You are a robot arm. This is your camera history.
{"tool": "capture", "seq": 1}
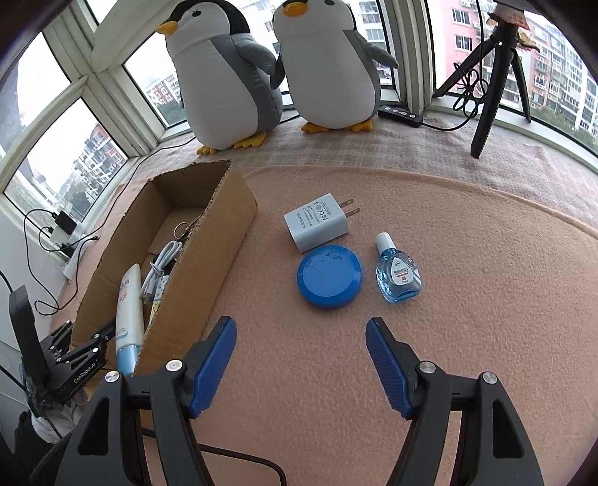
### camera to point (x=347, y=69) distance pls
20.0 centimeters

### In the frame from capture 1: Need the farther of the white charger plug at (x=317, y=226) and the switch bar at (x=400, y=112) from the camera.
The switch bar

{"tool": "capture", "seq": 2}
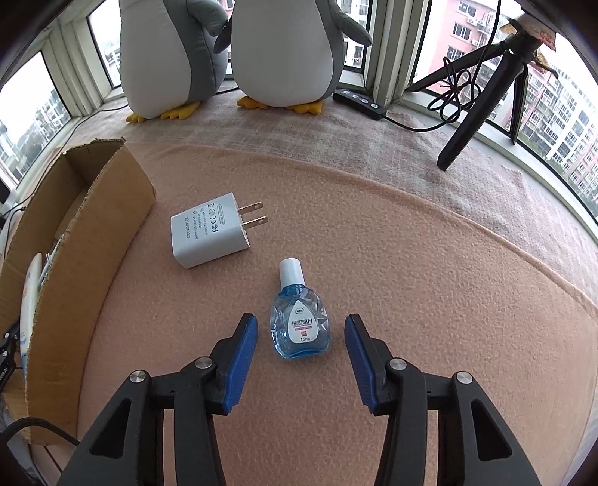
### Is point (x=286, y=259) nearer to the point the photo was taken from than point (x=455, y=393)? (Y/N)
N

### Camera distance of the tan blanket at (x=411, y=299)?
13.3 centimeters

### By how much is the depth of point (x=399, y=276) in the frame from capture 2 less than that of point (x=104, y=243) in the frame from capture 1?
21.8 centimeters

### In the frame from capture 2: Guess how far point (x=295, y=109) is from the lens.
21.8 centimeters

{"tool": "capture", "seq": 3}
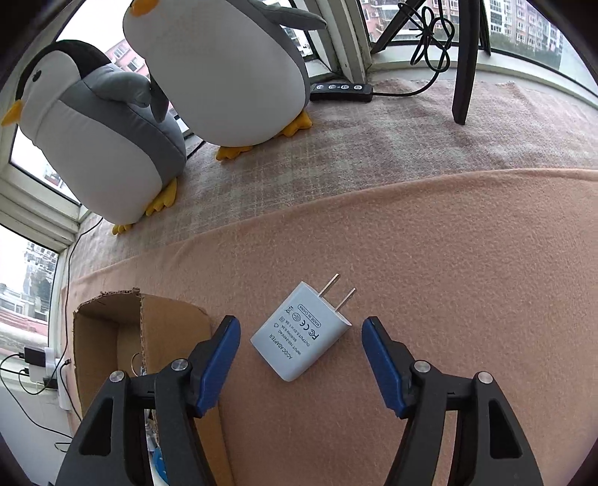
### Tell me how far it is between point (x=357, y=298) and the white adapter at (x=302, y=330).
3.9 centimeters

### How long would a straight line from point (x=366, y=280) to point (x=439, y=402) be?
8.8 centimeters

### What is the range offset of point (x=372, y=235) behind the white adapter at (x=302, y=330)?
2.6 centimeters

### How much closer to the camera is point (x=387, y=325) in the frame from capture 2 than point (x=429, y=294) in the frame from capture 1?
2.2 centimeters

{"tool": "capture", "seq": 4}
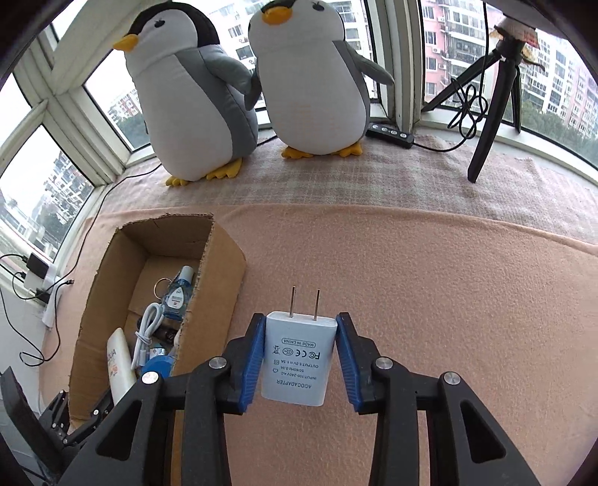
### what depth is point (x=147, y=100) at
20.1 centimeters

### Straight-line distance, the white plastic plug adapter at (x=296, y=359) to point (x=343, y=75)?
25.0 centimeters

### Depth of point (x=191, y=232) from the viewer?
19.3 centimeters

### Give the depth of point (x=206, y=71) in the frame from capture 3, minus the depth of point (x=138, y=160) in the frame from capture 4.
-32.5 centimeters

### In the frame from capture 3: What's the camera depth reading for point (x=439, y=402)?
5.4 centimeters

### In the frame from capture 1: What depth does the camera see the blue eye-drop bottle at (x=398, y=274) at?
14.8 centimeters

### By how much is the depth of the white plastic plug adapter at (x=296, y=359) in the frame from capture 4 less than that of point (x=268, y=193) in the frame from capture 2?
6.1 centimeters

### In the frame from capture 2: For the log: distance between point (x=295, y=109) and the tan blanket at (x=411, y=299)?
22.4 centimeters

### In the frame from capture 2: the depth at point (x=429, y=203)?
16.3 centimeters

